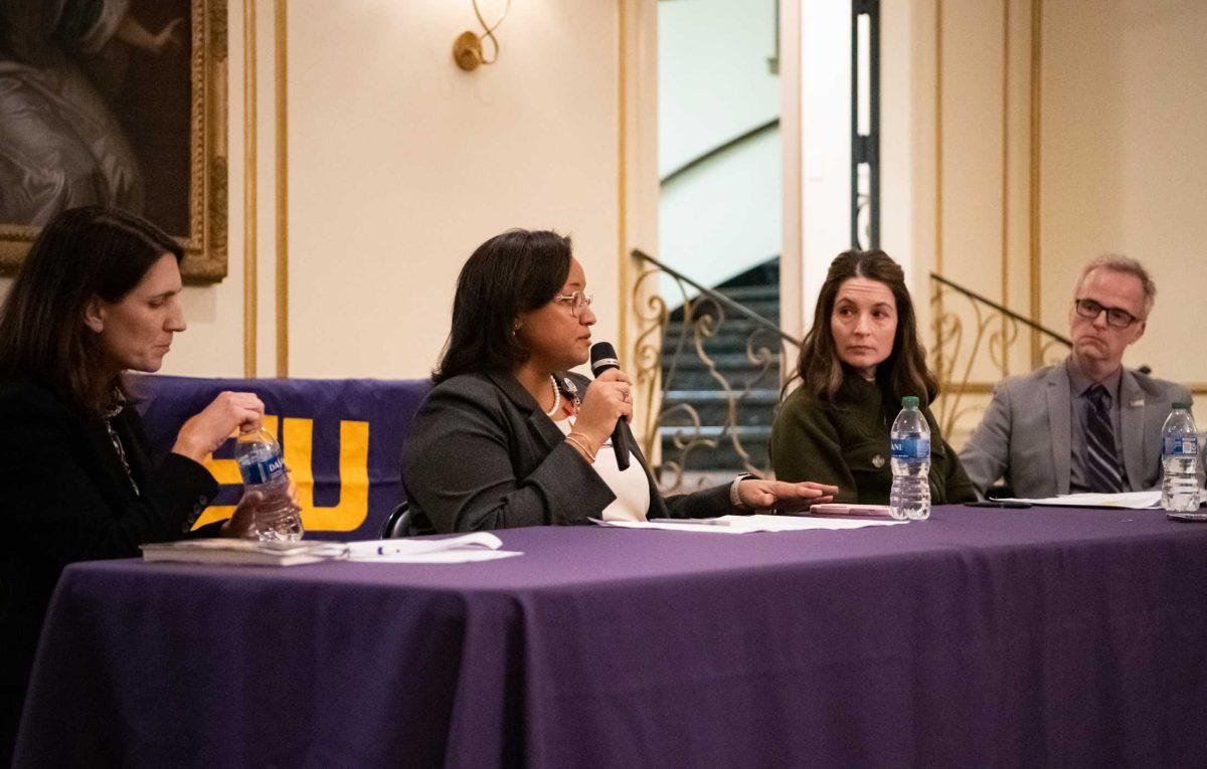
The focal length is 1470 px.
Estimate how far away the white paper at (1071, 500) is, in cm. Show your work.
Edge pixels: (1001, 500), (1161, 499)
Actual span ≈ 33.1 cm
Span in pixels = √((1161 - 1001)² + (500 - 499)²) = 160 px
Depth = focal length × actual span / span in pixels = 1470 × 33.1 / 160 = 304.1 cm
